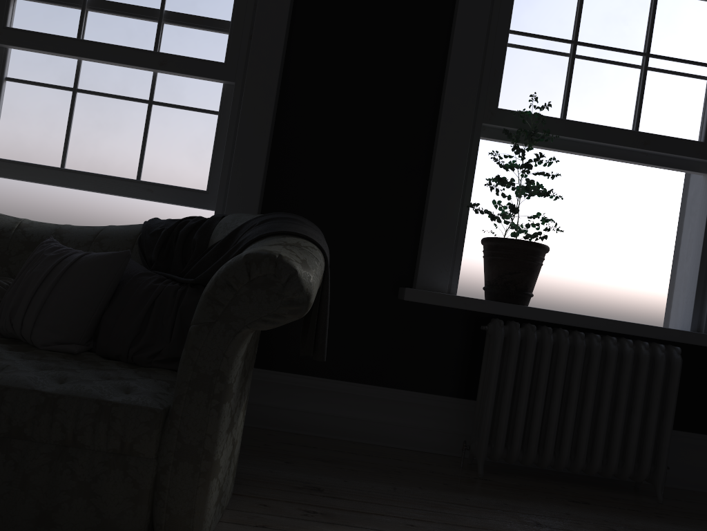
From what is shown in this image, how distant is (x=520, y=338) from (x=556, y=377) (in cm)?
29

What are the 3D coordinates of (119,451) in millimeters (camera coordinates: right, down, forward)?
(-710, 527, 1855)

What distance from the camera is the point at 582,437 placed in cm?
320

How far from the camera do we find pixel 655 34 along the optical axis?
3.54 m

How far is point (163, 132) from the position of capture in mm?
3482

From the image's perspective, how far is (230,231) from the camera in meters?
2.61

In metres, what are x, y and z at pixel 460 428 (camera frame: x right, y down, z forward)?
(0.62, 0.87, 3.54)

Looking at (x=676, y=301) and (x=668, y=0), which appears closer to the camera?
(x=668, y=0)

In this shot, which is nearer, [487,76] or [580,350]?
[580,350]

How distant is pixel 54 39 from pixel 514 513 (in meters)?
3.40

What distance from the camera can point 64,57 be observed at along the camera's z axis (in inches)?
136

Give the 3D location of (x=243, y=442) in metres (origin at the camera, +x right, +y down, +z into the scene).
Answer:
(-0.57, 0.84, 3.14)

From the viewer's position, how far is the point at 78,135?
11.4ft

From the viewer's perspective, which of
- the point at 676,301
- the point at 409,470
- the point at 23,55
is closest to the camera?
the point at 409,470

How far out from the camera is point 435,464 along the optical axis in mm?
3268

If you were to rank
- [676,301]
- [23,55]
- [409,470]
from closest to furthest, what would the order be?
[409,470] < [23,55] < [676,301]

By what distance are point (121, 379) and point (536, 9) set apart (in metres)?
3.00

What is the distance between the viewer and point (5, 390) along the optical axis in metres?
1.85

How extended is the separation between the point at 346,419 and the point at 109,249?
159 centimetres

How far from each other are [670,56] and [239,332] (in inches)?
123

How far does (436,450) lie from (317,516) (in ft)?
4.46

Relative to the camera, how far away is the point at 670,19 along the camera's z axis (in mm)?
3545

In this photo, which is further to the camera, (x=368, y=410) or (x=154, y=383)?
(x=368, y=410)
